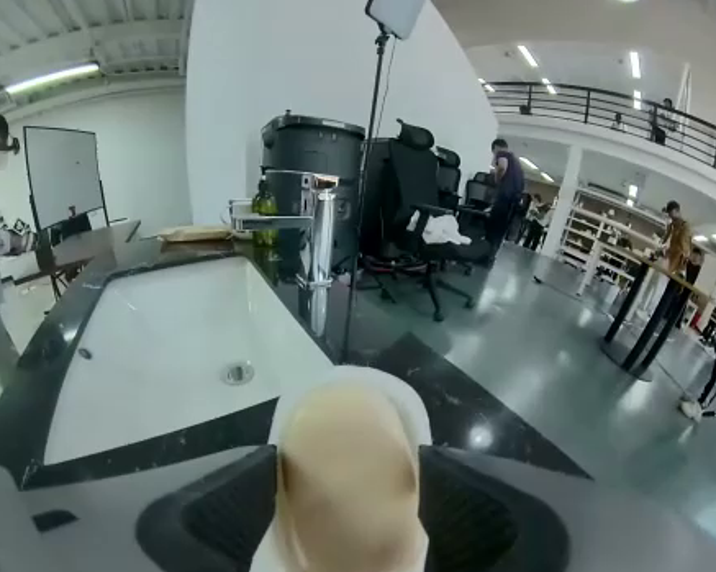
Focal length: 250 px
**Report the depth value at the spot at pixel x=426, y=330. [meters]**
1.415 meters

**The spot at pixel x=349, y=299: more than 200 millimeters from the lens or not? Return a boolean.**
True

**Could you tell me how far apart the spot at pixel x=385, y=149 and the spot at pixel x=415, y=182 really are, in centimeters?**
40.4 centimeters

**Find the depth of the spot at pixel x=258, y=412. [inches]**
7.2 inches

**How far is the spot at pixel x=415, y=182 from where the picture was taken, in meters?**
1.623 meters

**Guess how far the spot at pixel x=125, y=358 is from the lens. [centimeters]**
31.0 centimeters

